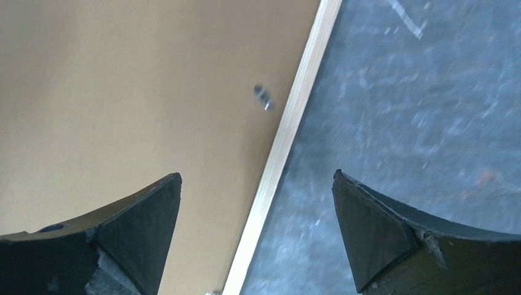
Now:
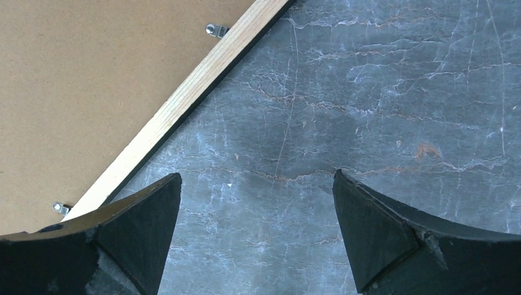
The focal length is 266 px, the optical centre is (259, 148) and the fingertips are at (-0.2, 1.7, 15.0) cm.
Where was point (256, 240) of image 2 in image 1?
[343, 268]
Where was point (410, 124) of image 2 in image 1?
[470, 156]
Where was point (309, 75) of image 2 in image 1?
[380, 124]
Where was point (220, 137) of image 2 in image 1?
[306, 184]
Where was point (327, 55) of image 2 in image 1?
[394, 106]
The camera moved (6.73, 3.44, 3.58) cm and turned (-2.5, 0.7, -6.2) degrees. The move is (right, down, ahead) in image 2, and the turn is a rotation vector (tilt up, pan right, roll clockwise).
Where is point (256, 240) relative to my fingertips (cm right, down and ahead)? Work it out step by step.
Same point in image 1: (343, 268)
Lens distortion: small
Without the rotation = (343, 268) rotated by (2.5, -0.7, 6.2) degrees = (325, 262)
Shift in x = 325 - 256 = 69 px
Pixels from centre = 325 - 259 = 66 px
Depth = (focal length × move right - pixels from centre × move ahead) / shift = (266 × 6.73 - 66 × 3.58) / 69 = (1790.18 - 236.28) / 69 = 1553.9 / 69 = 22.5 cm
Right of the camera = (x - centre x) × depth / focal length = (256 - 259) × 22.5 / 266 = -0.3 cm
Down from the camera = (y - centre y) × depth / focal length = (240 - 148) × 22.5 / 266 = 7.8 cm
Offset = (right, down, depth) - fingertips = (-0.3, 7.8, 22.5) - (-0.2, 1.7, 15.0) = (-0.1, 6.1, 7.5) cm
Between the fingers? no
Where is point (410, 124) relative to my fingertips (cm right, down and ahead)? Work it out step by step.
Same point in image 1: (470, 156)
Lens distortion: small
Without the rotation = (470, 156) rotated by (2.5, -0.7, 6.2) degrees = (463, 167)
Shift in x = 463 - 410 = 53 px
Pixels from centre = 463 - 259 = 204 px
Depth = (focal length × move right - pixels from centre × move ahead) / shift = (266 × 6.73 - 204 × 3.58) / 53 = (1790.18 - 730.32) / 53 = 1059.86 / 53 = 20.0 cm
Right of the camera = (x - centre x) × depth / focal length = (410 - 259) × 20.0 / 266 = 11.4 cm
Down from the camera = (y - centre y) × depth / focal length = (124 - 148) × 20.0 / 266 = -1.8 cm
Offset = (right, down, depth) - fingertips = (11.4, -1.8, 20.0) - (-0.2, 1.7, 15.0) = (11.6, -3.5, 5.0) cm
Between the fingers? no
